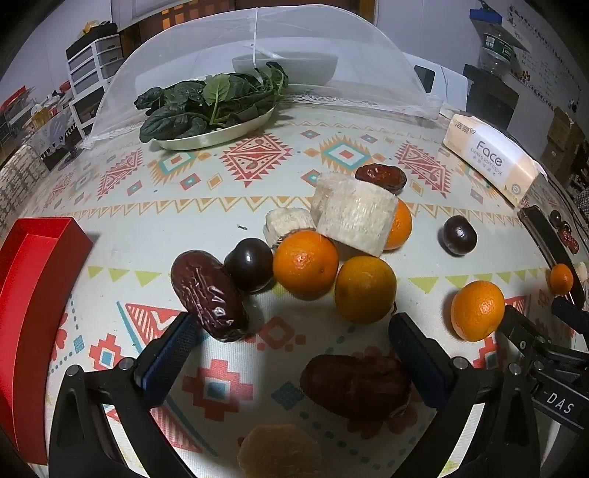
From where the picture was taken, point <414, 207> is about 16.7 centimetres away.
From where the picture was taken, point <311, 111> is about 28.7 centimetres away.
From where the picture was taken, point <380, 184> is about 15.5 centimetres away.
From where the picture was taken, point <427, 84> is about 36.2 centimetres away.
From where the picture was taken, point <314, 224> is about 12.4 centimetres away.
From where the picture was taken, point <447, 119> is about 34.0 centimetres away.
